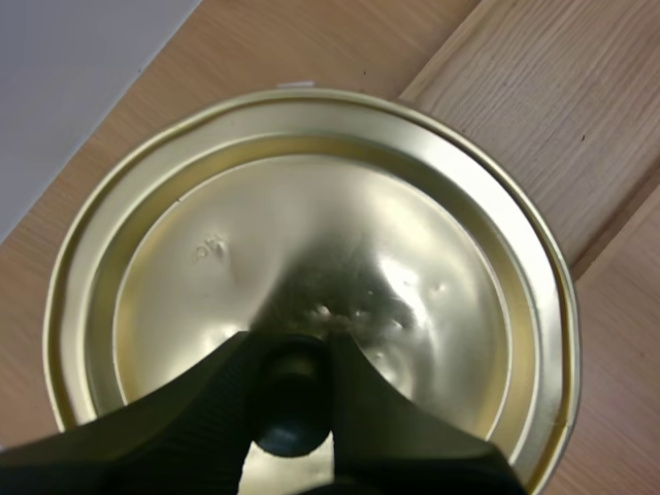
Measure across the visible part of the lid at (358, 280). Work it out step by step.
Actual span ≈ 16.3 cm
Endpoints: (65, 241), (576, 310)
Span in the image = √((576 − 65)² + (310 − 241)²) = 516 px
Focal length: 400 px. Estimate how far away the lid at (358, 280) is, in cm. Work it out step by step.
Depth = focal length × actual span ÷ span in the image = 400 × 16.3 ÷ 516 = 12.6 cm
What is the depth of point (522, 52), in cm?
25.5
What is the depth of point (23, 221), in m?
0.270
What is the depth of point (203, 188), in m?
0.130
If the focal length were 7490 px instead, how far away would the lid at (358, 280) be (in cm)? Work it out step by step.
Depth = focal length × actual span ÷ span in the image = 7490 × 16.3 ÷ 516 = 236.6 cm
